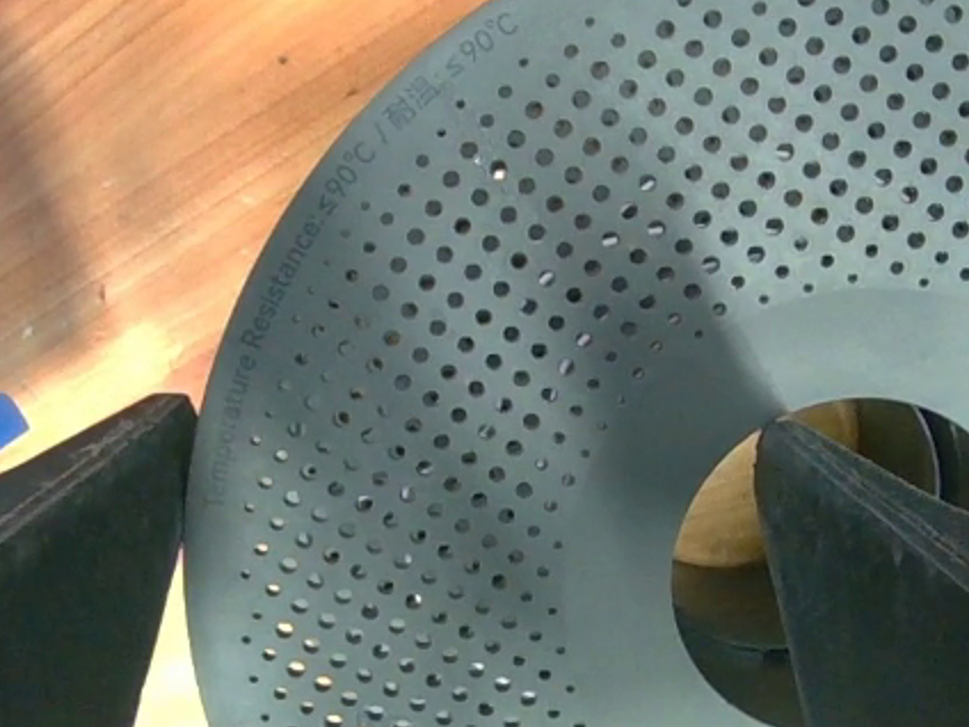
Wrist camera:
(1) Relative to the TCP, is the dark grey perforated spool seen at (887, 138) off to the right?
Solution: yes
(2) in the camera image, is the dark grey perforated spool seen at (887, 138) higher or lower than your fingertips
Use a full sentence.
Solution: The dark grey perforated spool seen at (887, 138) is higher in the camera image.
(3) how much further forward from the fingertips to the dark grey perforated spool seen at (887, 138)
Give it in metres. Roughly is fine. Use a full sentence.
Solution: The forward offset of the dark grey perforated spool seen at (887, 138) from the gripper's fingertips along the gripper's axis is 0.02 metres.
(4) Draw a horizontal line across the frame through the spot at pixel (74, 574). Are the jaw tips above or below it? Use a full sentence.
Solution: The jaw tips appear above the spot at pixel (74, 574) in the frame.
